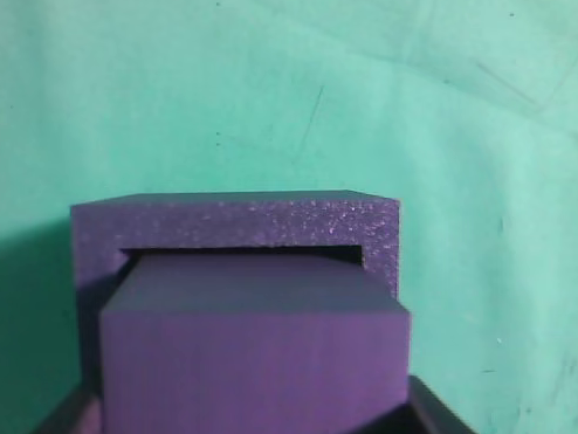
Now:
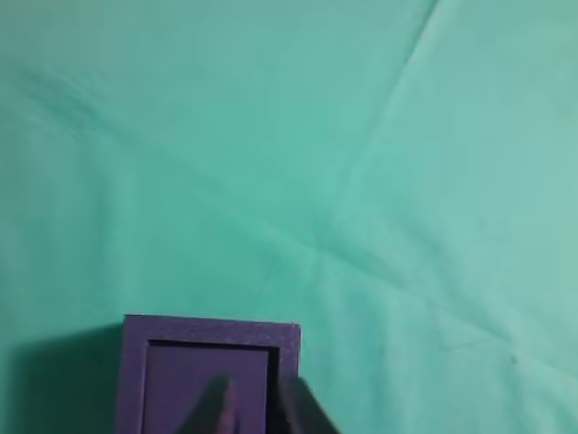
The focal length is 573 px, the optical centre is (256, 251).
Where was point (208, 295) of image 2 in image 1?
[221, 157]
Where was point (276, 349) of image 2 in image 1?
[356, 249]
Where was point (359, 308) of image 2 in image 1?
[463, 156]
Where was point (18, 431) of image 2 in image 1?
out of view
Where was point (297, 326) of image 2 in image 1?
[394, 205]
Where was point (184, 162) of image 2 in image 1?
out of view
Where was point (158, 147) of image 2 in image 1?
out of view
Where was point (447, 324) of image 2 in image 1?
out of view
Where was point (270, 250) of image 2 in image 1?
[315, 74]
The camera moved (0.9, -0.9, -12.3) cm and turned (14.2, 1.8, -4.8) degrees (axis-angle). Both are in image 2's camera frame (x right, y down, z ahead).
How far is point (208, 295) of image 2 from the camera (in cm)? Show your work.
Same point in image 1: (221, 157)
Lens distortion: small
Corrected for the turn = (221, 157) rotated by (-14.2, -1.8, 4.8) degrees = (205, 296)
Parallax in x = 205 - 208 = -3 px, too small to triangulate
Estimated depth ≈ 34.0 cm
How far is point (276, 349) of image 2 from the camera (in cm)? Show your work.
Same point in image 1: (356, 249)
Lens distortion: small
Corrected for the turn = (356, 249) rotated by (-14.2, -1.8, 4.8) degrees = (334, 401)
Parallax in x = 334 - 276 = 58 px
Pixels from centre = 334 - 256 = 78 px
Depth = (focal length × move right - pixels from centre × move ahead) / parallax = (573 × 0.9 - 78 × (-12.3)) / 58 = (515.7 - (-959.4)) / 58 = 1475.1 / 58 = 25.4 cm
